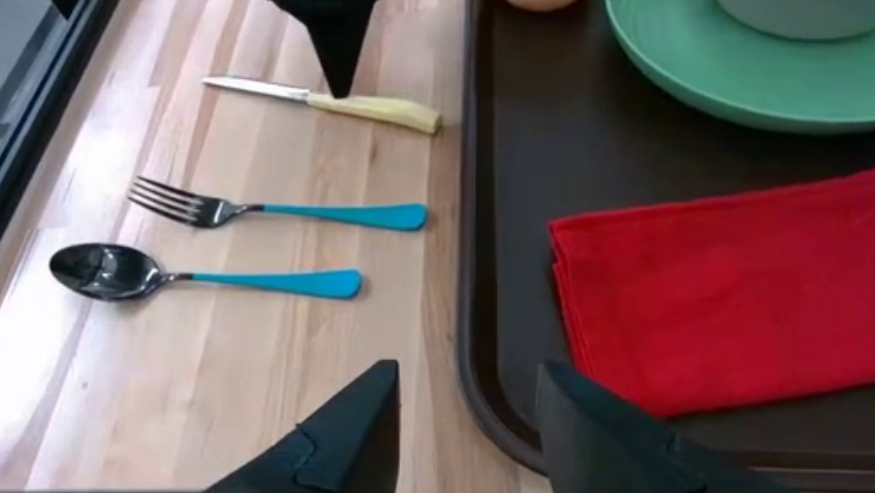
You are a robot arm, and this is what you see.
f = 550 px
How much farther forward along the gripper's pointing direction is the spoon than the fingertips? A rough figure will do. Use a full sentence. Answer: For the fingertips to be even with the spoon, the arm must advance 0.23 metres.
How far do the arm's fingertips sit from the tray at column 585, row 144? A rough figure will do. Use a full sentence. Answer: From the end effector fingertips to the tray it is 0.30 metres.
Does aligning the hand with the spoon involve moving right? Yes or no? Answer: no
The gripper tips — how far from the fork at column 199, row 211? A rough figure will do. Use a full sentence. Answer: Right now, the fork is 0.33 metres from the gripper tips.
